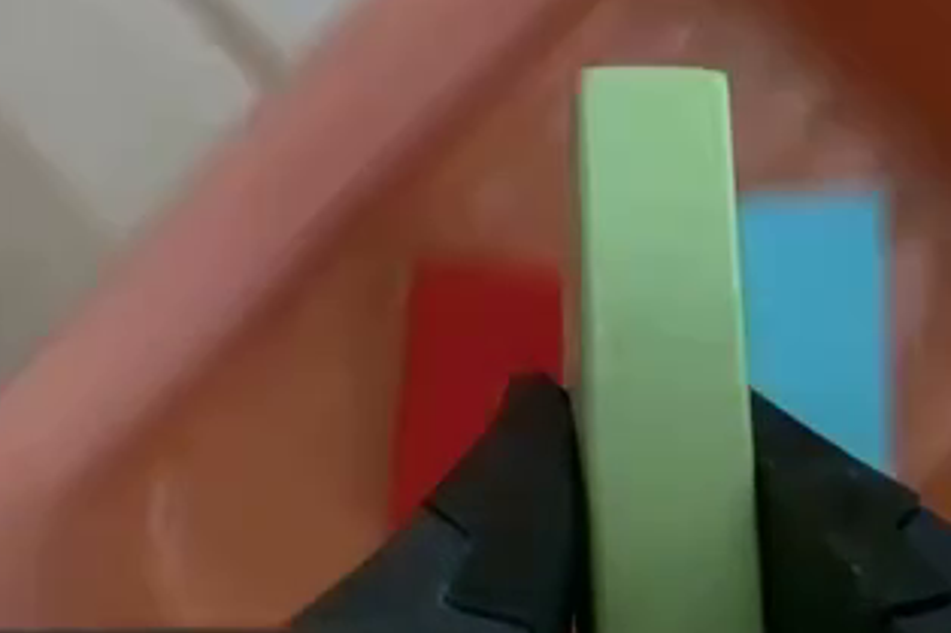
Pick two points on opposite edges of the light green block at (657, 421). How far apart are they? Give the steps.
True size ~ 1.5 cm
Endpoints: (579, 426), (745, 416)
Size in pixels = sqrt((745 - 579)**2 + (426 - 416)**2) = 166 px
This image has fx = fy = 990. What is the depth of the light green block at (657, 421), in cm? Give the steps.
Distance = focal length * true size / size in pixels = 990 * 1.5 / 166 = 8.9 cm
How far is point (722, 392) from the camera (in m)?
0.088
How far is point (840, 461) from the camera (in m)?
0.084
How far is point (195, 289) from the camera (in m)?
0.153
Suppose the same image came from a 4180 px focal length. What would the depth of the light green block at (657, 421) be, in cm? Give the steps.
Distance = focal length * true size / size in pixels = 4180 * 1.5 / 166 = 37.8 cm
